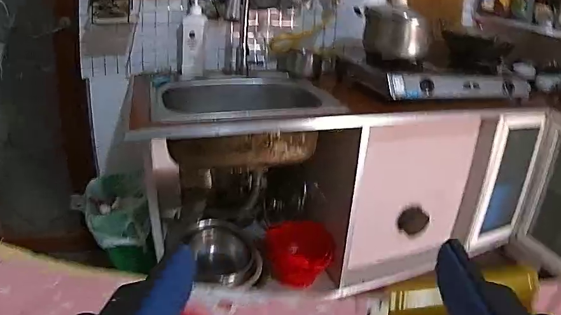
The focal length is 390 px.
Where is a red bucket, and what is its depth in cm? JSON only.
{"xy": [301, 251], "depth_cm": 129.8}
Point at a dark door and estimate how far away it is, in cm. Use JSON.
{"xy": [14, 16], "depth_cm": 104.5}
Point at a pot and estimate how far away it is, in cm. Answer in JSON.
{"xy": [395, 32], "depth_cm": 122.1}
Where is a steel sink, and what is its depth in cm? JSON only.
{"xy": [243, 98], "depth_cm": 113.1}
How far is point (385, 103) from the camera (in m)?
1.163
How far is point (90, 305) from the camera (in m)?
0.337
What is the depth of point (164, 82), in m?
1.201
